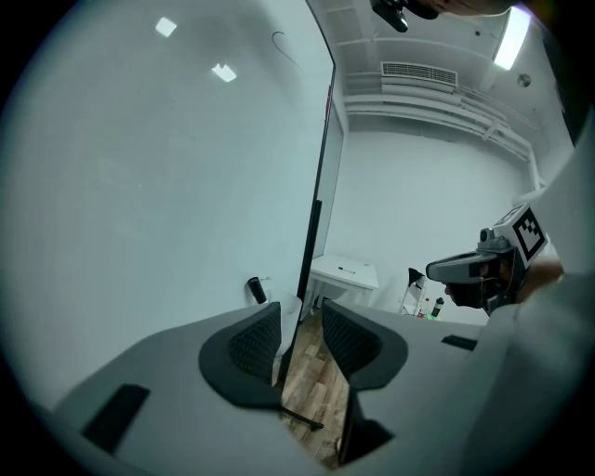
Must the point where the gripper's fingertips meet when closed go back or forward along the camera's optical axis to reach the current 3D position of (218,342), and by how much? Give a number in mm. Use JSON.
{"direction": "back", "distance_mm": 64}

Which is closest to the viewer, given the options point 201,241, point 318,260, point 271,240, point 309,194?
point 201,241

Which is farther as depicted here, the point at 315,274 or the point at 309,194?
the point at 315,274

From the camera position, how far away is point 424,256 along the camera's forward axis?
1.47 m

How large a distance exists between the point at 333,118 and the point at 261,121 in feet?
5.33

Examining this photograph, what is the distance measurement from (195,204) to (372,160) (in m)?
2.16

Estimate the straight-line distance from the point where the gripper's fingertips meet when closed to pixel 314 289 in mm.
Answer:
1762

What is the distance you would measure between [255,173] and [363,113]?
2268mm

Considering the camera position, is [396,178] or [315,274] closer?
[315,274]

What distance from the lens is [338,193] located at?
1.80 m

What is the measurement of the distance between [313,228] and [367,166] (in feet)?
6.00

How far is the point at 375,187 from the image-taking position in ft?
5.45

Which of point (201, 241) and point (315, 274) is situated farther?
point (315, 274)

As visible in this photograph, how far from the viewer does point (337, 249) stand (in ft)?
6.00

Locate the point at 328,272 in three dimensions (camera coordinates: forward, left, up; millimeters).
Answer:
(1063, -230, -284)

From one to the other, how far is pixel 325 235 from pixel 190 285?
1.71 metres

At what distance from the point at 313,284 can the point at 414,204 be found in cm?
166.0

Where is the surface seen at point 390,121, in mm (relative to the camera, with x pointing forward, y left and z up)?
(1536, -1387, 1748)

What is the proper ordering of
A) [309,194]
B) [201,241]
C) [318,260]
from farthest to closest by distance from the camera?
[318,260] > [309,194] > [201,241]

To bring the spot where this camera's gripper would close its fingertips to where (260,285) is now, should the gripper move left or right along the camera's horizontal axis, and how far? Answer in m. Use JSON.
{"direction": "left", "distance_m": 0.066}

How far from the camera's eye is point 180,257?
10.6 centimetres

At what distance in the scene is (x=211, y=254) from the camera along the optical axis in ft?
0.45

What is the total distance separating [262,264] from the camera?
22.5 centimetres

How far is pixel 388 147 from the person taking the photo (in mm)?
1582

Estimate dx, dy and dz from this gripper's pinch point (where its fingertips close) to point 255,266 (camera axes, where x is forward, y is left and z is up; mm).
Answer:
(98, 76, 7)

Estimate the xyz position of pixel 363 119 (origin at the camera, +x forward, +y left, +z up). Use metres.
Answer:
(1.679, -1.000, 1.813)

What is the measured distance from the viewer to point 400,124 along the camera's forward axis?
58.61 inches
